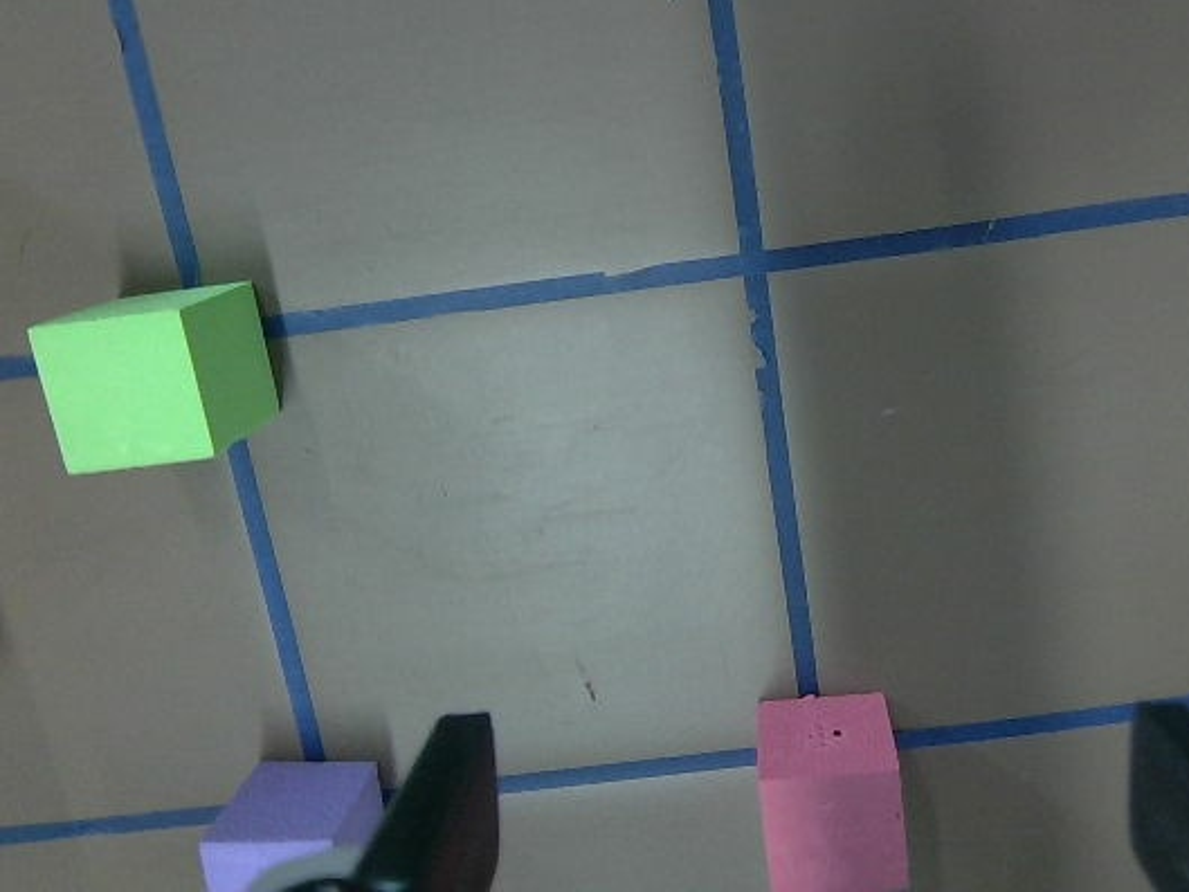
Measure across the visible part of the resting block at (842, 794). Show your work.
Actual span ≈ 5.9 cm
Edge pixels: (760, 802), (899, 790)
Apparent span = √((899 − 760)² + (802 − 790)²) = 140 px
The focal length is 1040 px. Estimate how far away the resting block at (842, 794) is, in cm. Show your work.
Distance = focal length × actual span ÷ apparent span = 1040 × 5.9 ÷ 140 = 43.8 cm
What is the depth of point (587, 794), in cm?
50.7
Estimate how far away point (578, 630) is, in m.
0.487
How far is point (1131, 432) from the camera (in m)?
0.460
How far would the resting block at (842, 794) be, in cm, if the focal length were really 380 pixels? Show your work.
Distance = focal length × actual span ÷ apparent span = 380 × 5.9 ÷ 140 = 16.0 cm
